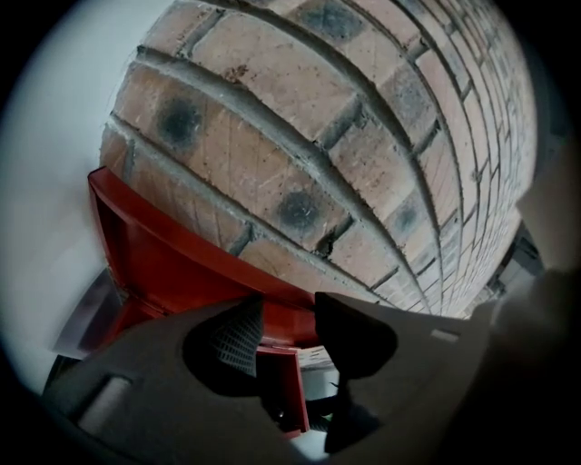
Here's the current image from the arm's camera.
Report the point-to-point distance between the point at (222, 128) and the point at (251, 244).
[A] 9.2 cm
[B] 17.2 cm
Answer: A
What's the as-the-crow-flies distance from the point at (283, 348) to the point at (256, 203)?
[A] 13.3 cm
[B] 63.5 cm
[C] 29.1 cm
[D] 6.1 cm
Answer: C
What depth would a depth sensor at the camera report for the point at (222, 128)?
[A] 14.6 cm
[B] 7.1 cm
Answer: B
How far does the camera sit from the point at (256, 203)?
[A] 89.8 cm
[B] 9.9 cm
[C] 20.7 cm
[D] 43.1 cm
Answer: B
